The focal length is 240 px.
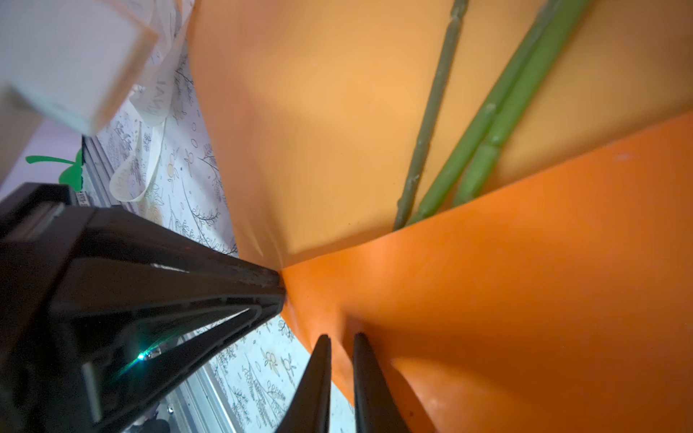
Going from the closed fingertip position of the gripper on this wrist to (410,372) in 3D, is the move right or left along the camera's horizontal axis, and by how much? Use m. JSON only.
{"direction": "right", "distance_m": 0.026}

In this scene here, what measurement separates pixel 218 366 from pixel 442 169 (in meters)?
0.209

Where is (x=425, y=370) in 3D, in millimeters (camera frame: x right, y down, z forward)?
(30, 54, 87)

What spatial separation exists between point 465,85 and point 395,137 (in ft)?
0.082

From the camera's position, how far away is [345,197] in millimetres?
101

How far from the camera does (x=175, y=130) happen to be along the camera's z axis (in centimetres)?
20.4

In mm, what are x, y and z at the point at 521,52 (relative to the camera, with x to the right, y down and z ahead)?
(45, -38, 62)

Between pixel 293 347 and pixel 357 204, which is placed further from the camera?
pixel 293 347

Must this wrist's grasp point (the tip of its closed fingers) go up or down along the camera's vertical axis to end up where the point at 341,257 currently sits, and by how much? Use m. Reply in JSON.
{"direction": "up", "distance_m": 0.032}

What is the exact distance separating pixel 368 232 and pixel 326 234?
2.2 cm

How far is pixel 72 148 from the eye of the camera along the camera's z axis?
41.5cm

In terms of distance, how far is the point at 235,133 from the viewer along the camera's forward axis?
15.0cm

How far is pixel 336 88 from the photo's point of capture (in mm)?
98

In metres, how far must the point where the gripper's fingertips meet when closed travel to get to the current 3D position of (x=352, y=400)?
0.029

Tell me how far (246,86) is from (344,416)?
0.547 feet

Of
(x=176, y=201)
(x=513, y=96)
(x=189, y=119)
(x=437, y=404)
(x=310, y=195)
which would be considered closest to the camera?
(x=513, y=96)

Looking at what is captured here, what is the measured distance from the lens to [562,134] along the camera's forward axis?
60 millimetres

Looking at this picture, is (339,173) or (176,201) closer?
(339,173)

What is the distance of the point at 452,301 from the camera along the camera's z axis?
8.1 cm

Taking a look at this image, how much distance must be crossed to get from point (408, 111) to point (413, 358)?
0.083 meters

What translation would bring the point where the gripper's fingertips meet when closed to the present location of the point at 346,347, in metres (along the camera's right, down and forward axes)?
(0.003, 0.004, 0.009)

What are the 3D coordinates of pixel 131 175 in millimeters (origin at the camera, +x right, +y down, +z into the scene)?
(-246, -38, 283)

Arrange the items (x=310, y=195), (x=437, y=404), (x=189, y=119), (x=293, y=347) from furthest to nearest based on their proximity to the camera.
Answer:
(x=189, y=119)
(x=293, y=347)
(x=310, y=195)
(x=437, y=404)

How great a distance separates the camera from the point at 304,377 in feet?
0.236

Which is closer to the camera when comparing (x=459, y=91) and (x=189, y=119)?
(x=459, y=91)

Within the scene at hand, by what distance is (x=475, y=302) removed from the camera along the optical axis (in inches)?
3.06

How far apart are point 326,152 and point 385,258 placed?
0.157 ft
